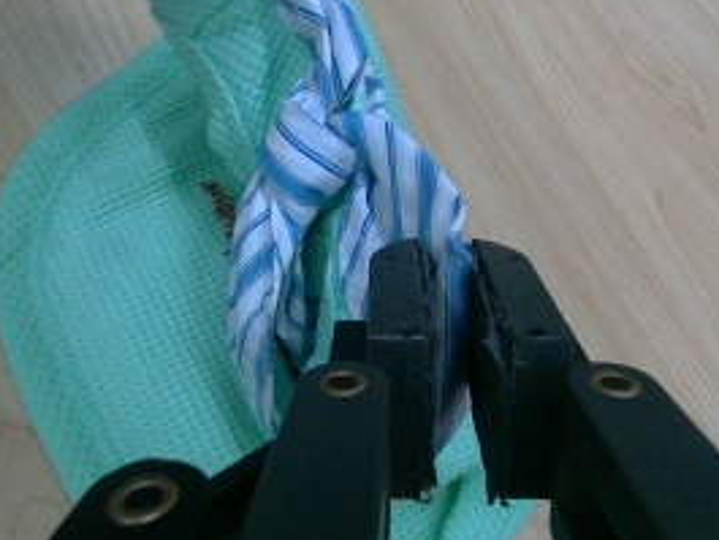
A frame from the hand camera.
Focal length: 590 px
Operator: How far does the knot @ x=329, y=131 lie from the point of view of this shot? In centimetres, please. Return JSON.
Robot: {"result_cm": 9.7}
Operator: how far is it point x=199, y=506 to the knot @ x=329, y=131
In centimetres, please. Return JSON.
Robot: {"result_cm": 6.1}
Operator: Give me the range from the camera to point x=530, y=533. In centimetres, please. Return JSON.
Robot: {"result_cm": 16.3}
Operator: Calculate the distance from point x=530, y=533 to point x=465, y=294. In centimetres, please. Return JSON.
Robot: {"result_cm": 10.8}
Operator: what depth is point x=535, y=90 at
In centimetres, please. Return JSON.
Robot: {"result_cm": 23.5}
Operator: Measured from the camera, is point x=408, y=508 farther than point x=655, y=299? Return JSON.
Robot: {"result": false}
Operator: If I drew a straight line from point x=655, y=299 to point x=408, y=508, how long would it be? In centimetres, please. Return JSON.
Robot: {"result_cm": 11.8}
